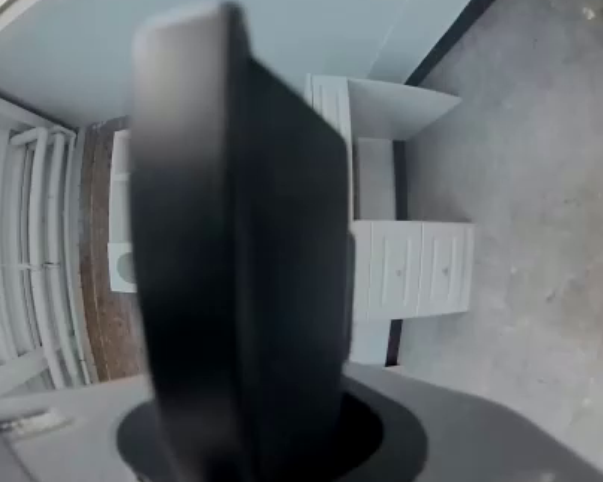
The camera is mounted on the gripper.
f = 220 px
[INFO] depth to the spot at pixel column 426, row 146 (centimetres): 124.4
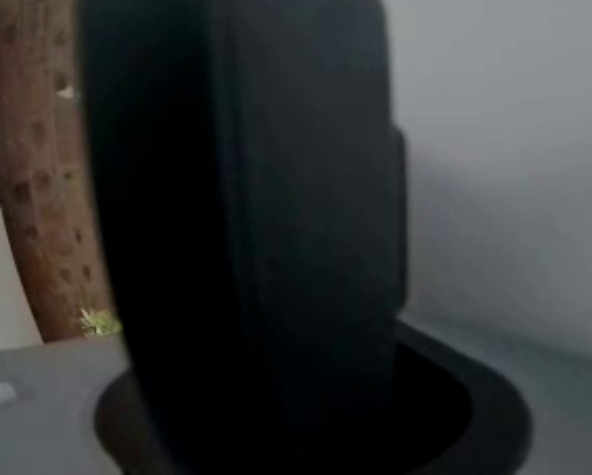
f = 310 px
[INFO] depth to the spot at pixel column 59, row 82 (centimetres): 45.2
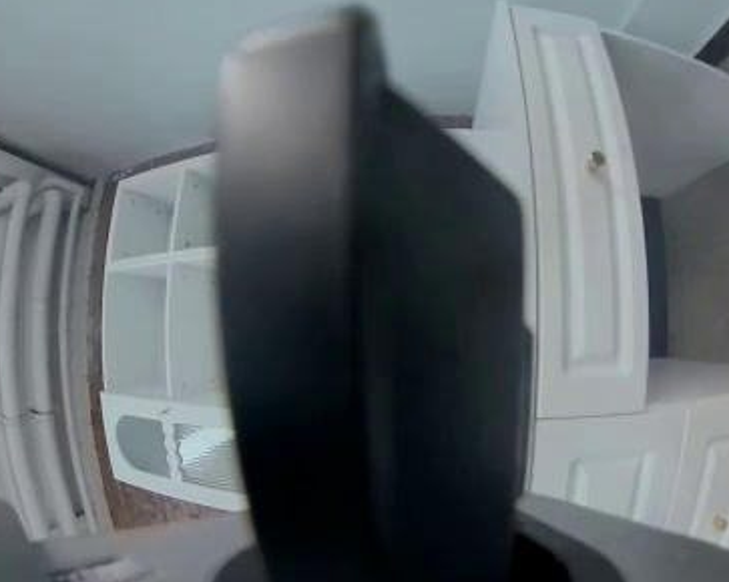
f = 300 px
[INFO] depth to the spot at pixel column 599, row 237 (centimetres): 28.6
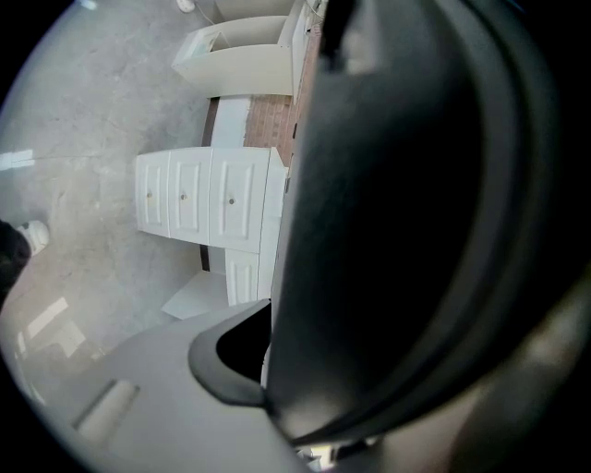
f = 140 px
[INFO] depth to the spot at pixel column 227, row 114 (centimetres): 87.3
